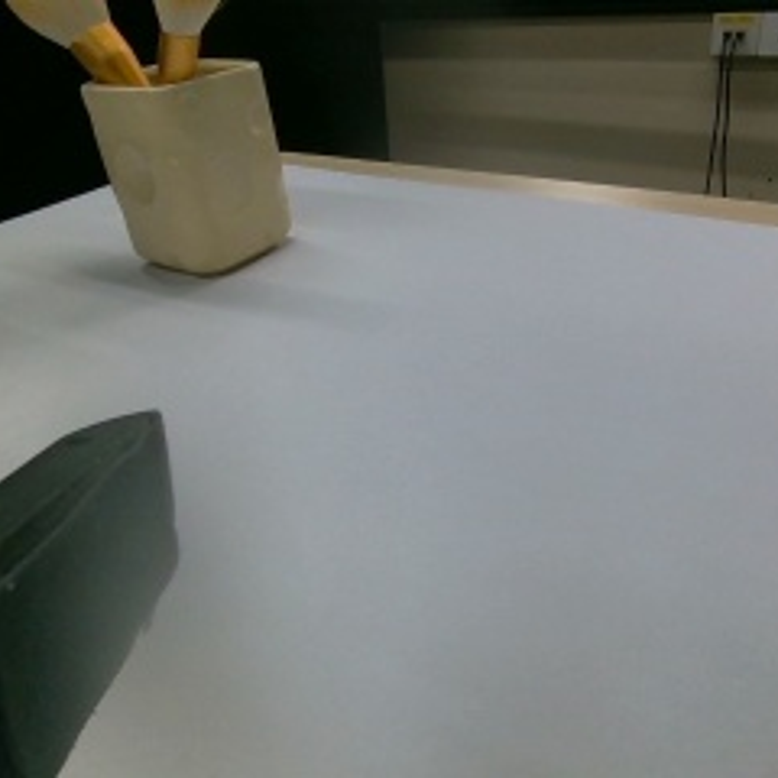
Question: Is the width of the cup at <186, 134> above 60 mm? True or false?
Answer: true

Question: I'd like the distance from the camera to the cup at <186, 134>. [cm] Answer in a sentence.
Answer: The cup at <186, 134> has a depth from the camera of 37.4 cm.

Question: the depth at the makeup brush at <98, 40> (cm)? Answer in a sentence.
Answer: The distance from the camera to the makeup brush at <98, 40> is 38.1 cm.

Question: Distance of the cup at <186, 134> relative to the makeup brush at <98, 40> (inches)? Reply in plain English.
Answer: Straight-line distance, the makeup brush at <98, 40> to the cup at <186, 134>: 2.9 in.

